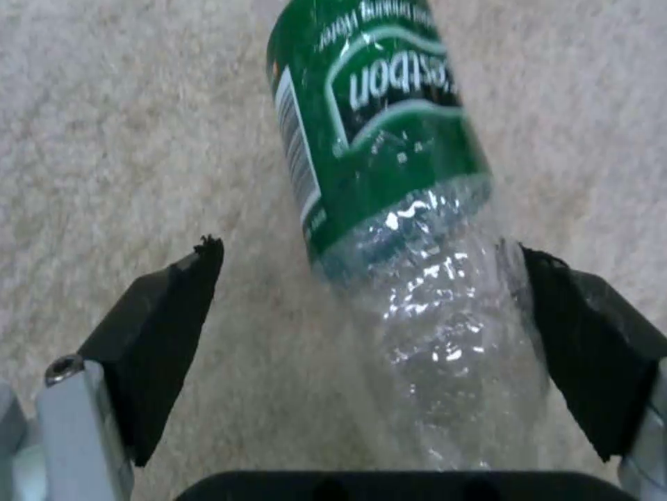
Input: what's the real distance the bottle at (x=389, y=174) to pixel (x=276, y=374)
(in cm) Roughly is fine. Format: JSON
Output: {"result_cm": 7}
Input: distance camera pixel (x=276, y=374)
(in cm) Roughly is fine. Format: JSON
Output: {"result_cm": 12}
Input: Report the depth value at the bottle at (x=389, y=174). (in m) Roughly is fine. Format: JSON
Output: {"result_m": 0.09}
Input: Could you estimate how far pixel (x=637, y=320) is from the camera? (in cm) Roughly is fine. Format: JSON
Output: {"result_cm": 8}
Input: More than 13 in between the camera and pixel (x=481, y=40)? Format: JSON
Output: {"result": false}
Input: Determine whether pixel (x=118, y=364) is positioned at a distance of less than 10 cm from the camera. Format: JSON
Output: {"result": true}
